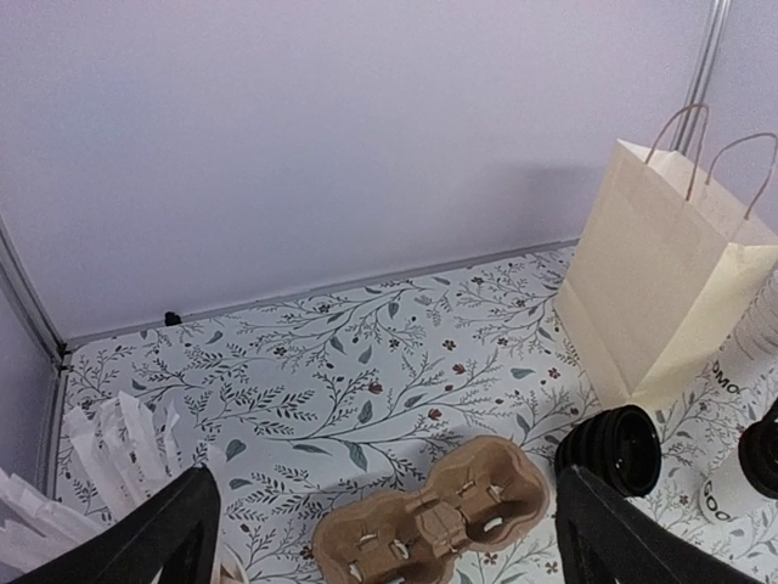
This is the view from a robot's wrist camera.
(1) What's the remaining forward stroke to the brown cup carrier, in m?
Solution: 0.178m
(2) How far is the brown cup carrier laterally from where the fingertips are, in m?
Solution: 0.094m right
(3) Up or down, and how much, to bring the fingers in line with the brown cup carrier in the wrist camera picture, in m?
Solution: 0.259m down
